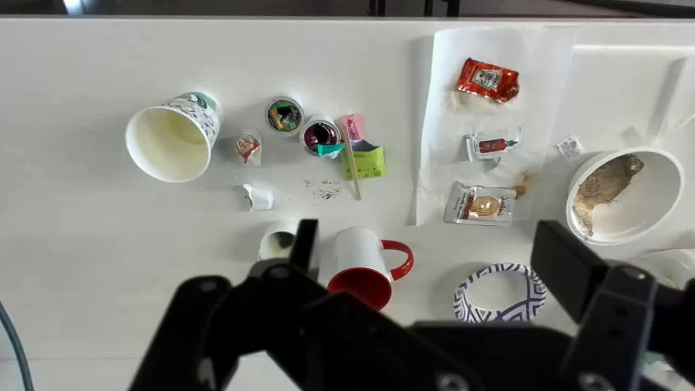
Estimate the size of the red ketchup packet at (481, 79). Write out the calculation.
Real size: about 7.9 cm
Edge pixels: (461, 73), (519, 90)
Size in pixels = sqrt((519 - 461)^2 + (90 - 73)^2) = 60 px
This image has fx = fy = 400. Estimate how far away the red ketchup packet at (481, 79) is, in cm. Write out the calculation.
Distance from the camera = focal length * real size / size in pixels = 400 * 7.9 / 60 = 52.7 cm
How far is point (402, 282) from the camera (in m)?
0.681
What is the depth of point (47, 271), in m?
0.662
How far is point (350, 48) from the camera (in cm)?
48.7
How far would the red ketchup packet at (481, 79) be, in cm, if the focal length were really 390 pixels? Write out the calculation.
Distance from the camera = focal length * real size / size in pixels = 390 * 7.9 / 60 = 51.4 cm
